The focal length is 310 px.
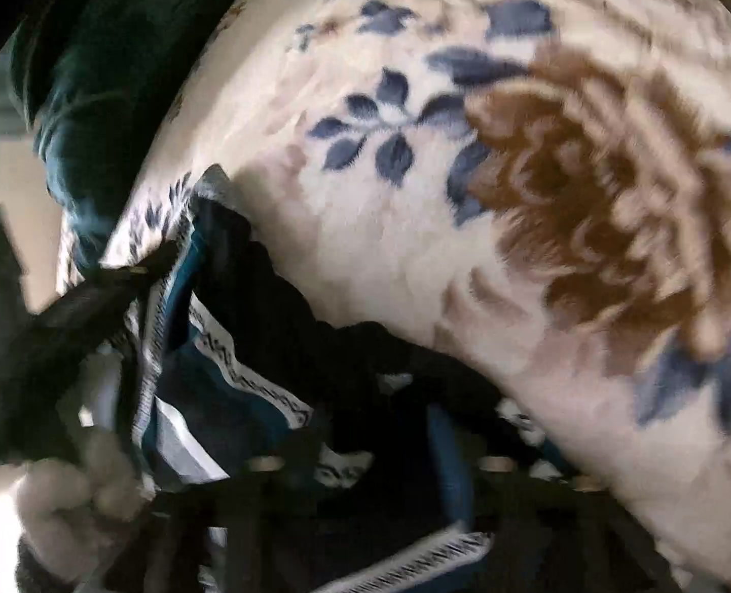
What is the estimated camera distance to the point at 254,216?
13.5cm

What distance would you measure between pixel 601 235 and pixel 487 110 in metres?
0.050

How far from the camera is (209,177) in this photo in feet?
0.441

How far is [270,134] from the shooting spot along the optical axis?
0.128 meters

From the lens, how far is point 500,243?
80mm

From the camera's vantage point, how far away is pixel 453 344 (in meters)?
0.091

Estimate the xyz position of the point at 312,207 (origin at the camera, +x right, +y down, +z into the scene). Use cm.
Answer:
(-2.1, -3.4, 11.6)

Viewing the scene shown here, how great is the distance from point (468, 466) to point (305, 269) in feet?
0.294

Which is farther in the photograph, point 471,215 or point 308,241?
point 308,241

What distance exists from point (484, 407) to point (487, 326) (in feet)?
0.083

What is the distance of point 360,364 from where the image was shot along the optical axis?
0.353 ft

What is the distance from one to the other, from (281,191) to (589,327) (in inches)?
4.87

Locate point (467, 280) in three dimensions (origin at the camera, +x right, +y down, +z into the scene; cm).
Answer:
(2.9, -0.5, 8.7)

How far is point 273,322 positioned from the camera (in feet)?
0.399

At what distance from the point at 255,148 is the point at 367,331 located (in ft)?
0.345

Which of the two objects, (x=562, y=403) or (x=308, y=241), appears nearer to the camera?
(x=562, y=403)

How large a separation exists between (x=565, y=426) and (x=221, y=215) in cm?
15.8

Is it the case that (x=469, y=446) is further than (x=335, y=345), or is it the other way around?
(x=335, y=345)

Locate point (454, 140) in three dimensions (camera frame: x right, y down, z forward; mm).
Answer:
(26, -48, 84)

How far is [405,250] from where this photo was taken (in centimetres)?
9.7

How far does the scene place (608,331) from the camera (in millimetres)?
65
